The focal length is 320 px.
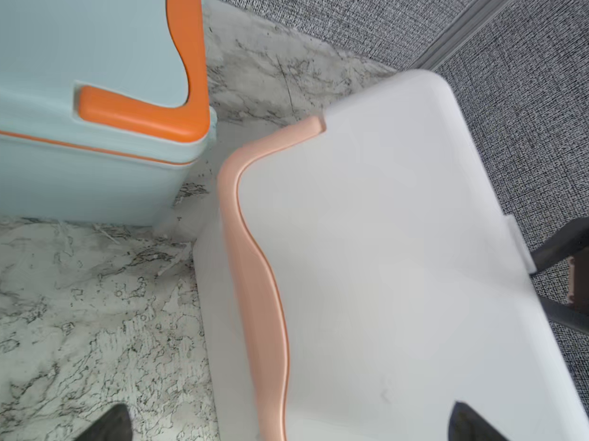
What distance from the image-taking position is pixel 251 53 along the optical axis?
508 mm

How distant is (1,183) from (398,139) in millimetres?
264

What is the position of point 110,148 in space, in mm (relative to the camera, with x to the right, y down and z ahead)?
(-116, -42, 198)

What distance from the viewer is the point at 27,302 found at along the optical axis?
0.24 m

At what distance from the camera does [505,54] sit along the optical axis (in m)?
0.70

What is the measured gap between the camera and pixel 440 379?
14.7 cm

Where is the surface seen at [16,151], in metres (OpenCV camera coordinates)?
(-0.167, -0.039, 0.186)

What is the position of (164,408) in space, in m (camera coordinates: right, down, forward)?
(-0.116, 0.157, 0.268)

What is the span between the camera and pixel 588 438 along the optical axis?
5.42 inches

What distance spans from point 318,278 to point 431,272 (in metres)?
0.06

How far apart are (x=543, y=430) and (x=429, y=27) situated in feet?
2.64

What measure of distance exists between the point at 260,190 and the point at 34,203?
19.8 cm

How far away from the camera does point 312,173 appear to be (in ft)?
0.59

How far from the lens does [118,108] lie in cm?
18.7

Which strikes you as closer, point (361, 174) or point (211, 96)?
point (361, 174)

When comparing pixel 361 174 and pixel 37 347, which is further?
pixel 37 347

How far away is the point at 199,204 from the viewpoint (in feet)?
1.18

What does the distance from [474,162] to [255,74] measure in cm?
39.9

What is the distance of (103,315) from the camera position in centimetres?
26.8

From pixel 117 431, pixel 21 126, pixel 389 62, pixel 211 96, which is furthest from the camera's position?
pixel 389 62

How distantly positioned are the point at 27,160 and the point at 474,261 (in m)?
0.26

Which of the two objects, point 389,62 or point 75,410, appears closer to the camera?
point 75,410

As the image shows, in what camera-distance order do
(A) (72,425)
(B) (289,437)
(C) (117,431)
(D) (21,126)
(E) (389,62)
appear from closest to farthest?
1. (C) (117,431)
2. (B) (289,437)
3. (D) (21,126)
4. (A) (72,425)
5. (E) (389,62)
